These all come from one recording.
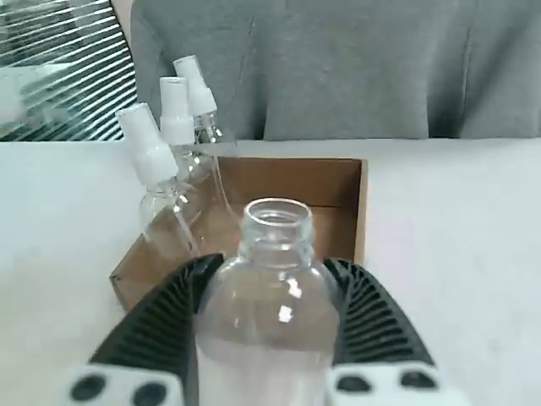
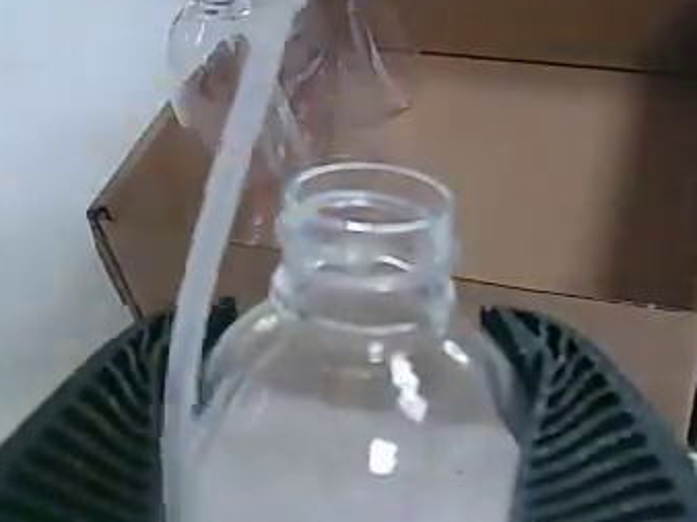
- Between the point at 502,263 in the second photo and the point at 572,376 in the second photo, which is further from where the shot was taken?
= point at 502,263 in the second photo
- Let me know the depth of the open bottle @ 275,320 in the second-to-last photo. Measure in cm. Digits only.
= 10.4
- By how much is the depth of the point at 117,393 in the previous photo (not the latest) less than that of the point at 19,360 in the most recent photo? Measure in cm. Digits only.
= 20.7
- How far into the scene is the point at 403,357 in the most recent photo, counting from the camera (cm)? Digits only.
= 12.0
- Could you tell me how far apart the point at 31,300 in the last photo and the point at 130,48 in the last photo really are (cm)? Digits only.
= 13.7
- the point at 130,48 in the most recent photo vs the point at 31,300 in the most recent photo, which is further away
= point at 130,48 in the most recent photo
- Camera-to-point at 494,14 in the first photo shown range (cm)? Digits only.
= 35.4
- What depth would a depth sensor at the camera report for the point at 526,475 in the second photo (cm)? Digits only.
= 9.8
